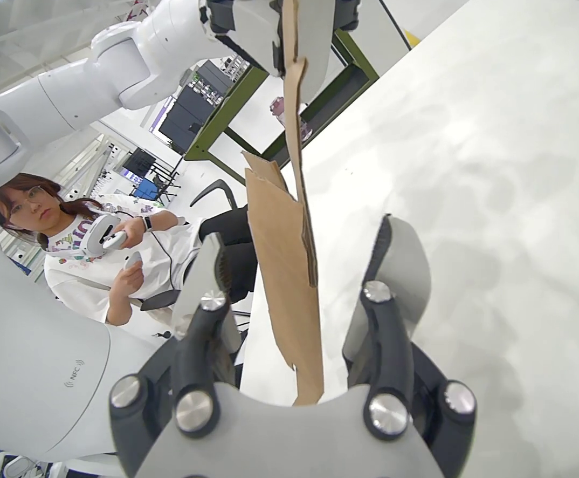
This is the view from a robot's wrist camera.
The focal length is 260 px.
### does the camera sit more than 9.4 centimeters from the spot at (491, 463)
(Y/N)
Y.

